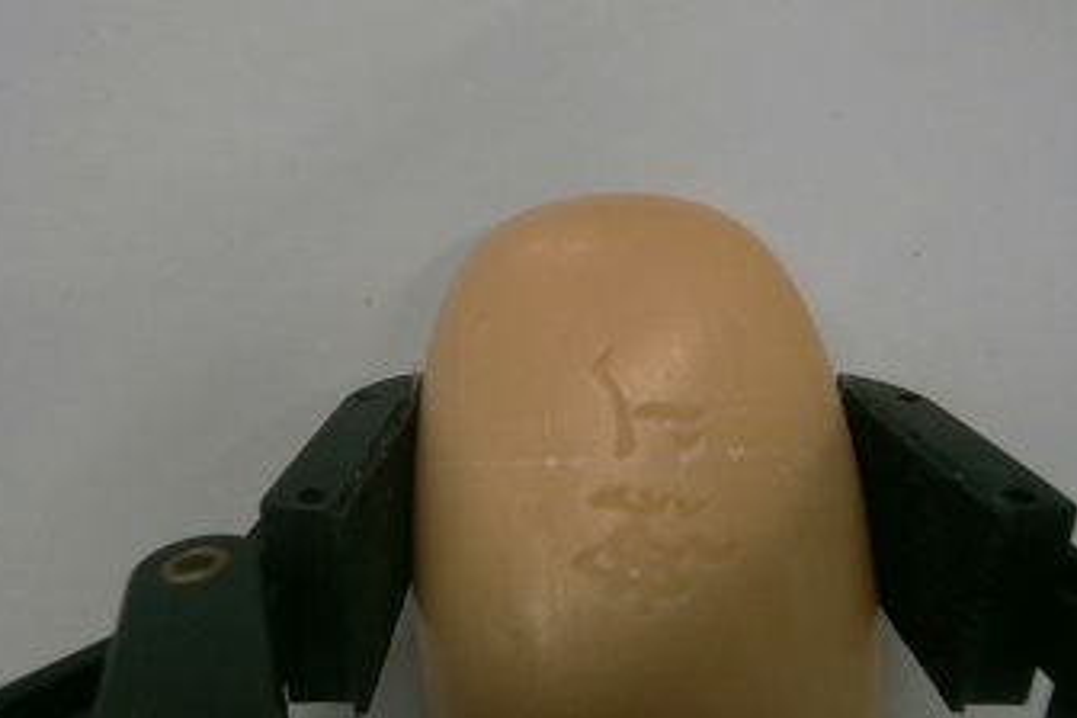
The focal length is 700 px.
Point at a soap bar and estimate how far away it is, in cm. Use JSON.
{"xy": [652, 633], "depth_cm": 6.7}
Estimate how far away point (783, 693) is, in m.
0.067
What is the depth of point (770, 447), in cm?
7.5
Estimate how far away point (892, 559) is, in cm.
8.1
